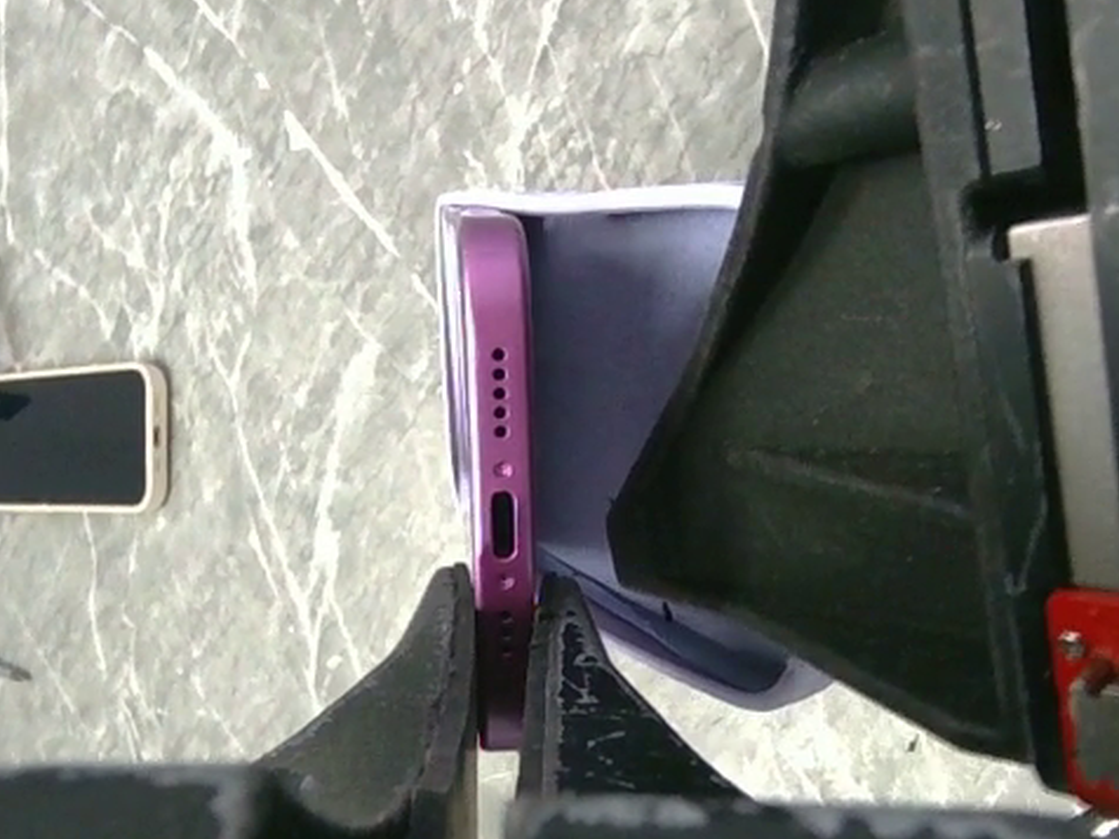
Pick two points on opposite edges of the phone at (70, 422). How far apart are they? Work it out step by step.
True span ≈ 7.4 cm
Edge pixels: (70, 370), (70, 511)
Span in pixels = 511 − 370 = 141 px
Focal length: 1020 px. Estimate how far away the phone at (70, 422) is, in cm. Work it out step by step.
Depth = focal length × true span / span in pixels = 1020 × 7.4 / 141 = 53.5 cm
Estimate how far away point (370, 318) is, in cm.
45.2
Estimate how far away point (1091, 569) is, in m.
0.078
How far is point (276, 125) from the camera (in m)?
0.481
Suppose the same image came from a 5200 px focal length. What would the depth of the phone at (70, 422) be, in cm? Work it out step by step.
Depth = focal length × true span / span in pixels = 5200 × 7.4 / 141 = 272.9 cm
